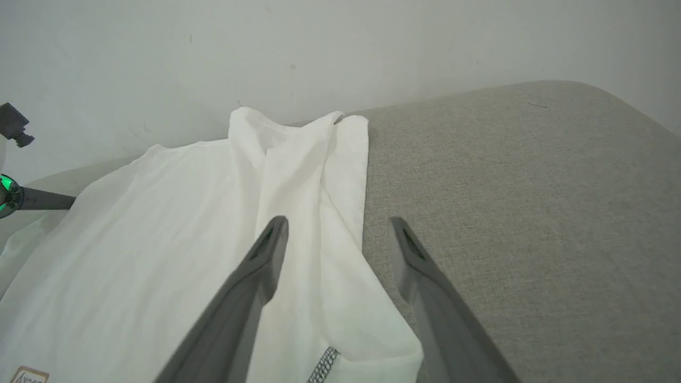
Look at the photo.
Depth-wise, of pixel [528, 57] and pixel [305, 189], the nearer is pixel [305, 189].
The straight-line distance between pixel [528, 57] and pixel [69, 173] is eighty-five centimetres.
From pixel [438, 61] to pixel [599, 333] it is forty-four centimetres.
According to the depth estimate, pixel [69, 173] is forty-seven centimetres from the camera.
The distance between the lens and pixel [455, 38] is forty-two centimetres.
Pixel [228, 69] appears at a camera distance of forty-seven centimetres.
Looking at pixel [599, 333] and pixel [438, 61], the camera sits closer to pixel [599, 333].
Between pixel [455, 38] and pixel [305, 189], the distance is thirty-eight centimetres.
